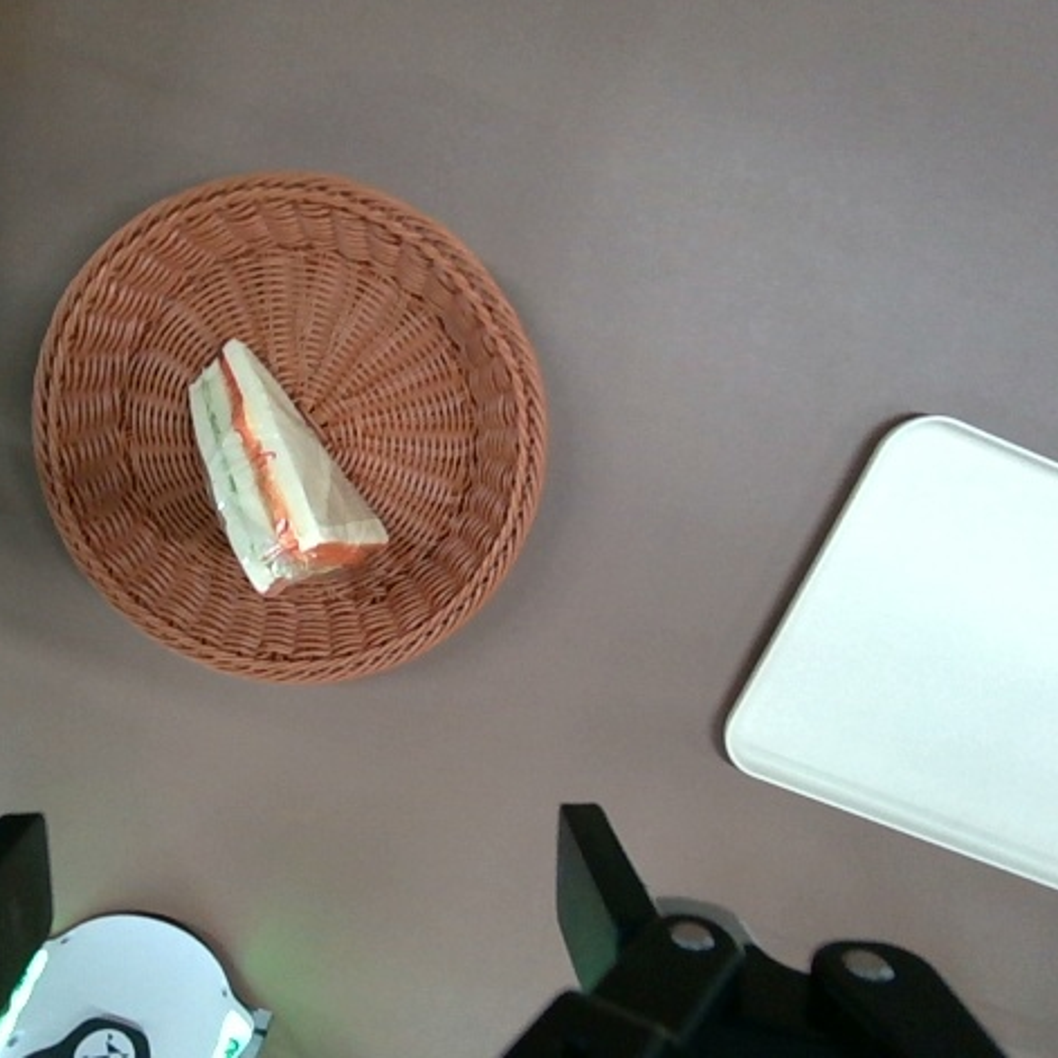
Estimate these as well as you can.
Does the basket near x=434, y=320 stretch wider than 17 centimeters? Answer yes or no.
Yes.
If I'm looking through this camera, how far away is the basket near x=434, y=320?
Approximately 512 millimeters.
